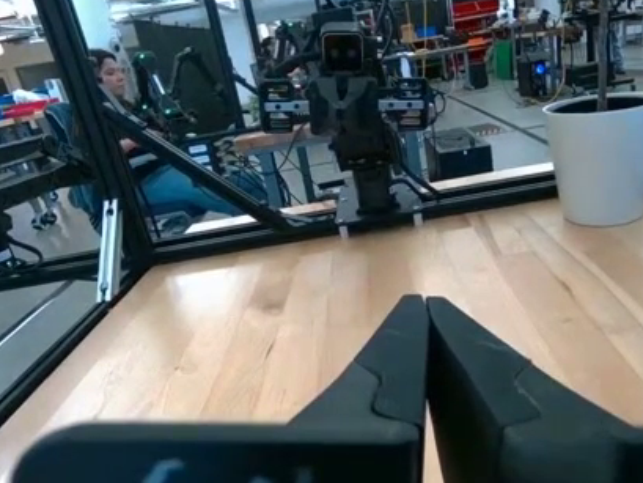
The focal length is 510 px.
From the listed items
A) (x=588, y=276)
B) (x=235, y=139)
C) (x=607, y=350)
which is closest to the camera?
(x=607, y=350)

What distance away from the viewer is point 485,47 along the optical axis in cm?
498.4

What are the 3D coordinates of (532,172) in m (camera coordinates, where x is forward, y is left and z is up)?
(0.792, -0.342, 0.112)

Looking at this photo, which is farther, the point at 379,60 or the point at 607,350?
the point at 379,60

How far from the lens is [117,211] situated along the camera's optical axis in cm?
75.8

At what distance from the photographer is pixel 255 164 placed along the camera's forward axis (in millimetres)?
2410

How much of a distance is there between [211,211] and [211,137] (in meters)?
0.437

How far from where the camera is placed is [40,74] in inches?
200.20

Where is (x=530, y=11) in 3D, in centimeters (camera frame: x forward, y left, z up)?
(476.8, -204.8, 225.0)

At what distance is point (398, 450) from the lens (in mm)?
36

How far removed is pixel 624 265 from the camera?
0.494 metres

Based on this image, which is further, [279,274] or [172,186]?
[172,186]

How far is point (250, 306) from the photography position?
0.588 meters

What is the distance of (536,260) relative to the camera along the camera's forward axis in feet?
1.791

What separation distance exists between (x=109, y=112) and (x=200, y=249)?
0.224 metres

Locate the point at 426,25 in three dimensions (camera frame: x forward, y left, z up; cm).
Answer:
(487.5, -103.5, 210.4)

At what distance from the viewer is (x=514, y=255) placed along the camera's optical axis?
22.48 inches

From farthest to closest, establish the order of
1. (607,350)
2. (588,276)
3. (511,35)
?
(511,35) → (588,276) → (607,350)

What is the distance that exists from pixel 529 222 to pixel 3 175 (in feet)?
2.726

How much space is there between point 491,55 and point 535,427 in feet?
18.435

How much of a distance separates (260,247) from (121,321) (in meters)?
0.228

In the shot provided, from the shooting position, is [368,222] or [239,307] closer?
[239,307]

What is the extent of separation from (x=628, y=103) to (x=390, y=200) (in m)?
0.332
